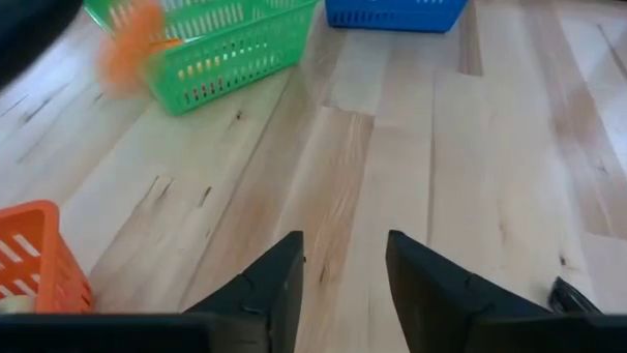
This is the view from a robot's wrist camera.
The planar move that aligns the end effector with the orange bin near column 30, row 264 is 14 centimeters left and 3 centimeters down.
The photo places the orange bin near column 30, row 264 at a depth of 15 centimeters.
